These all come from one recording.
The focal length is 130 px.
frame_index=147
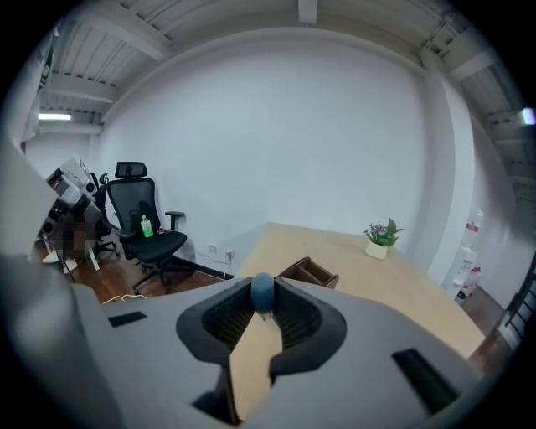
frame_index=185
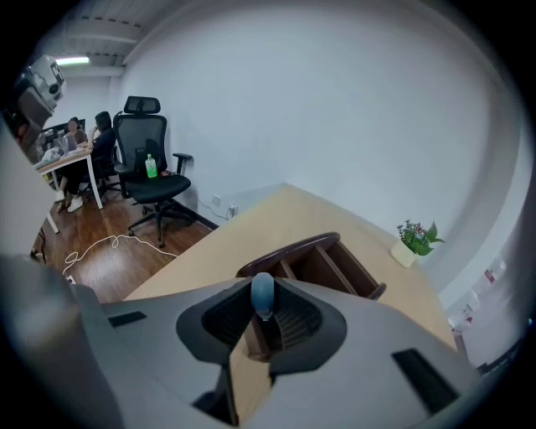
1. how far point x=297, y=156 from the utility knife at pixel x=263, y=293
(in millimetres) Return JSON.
{"answer_mm": 764}
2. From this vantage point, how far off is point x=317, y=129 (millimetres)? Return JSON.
{"answer_mm": 607}
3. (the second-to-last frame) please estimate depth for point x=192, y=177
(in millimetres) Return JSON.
{"answer_mm": 1003}
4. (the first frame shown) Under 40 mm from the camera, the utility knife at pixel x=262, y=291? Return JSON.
{"answer": false}
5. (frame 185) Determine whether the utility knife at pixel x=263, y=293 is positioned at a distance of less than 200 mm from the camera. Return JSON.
{"answer": true}
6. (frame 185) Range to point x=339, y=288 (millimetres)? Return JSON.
{"answer_mm": 114}
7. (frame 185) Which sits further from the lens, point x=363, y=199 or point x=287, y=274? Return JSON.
{"answer": "point x=363, y=199"}
